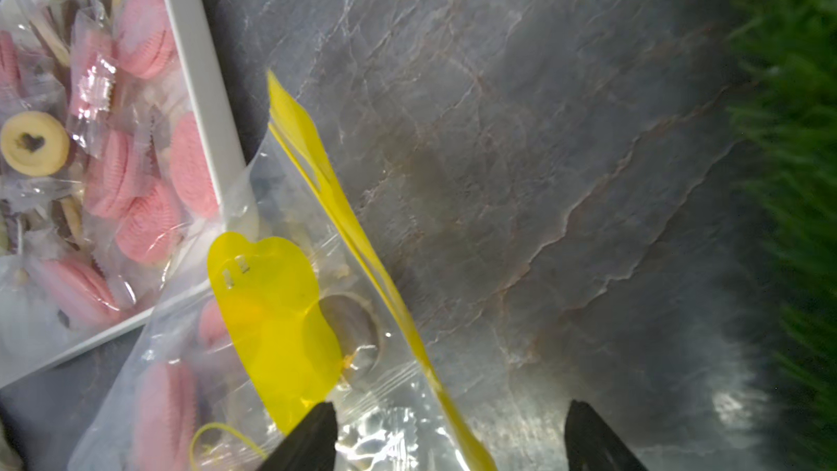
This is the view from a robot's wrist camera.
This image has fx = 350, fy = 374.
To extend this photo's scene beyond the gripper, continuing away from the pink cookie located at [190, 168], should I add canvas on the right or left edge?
Right.

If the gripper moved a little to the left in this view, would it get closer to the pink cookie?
Yes.

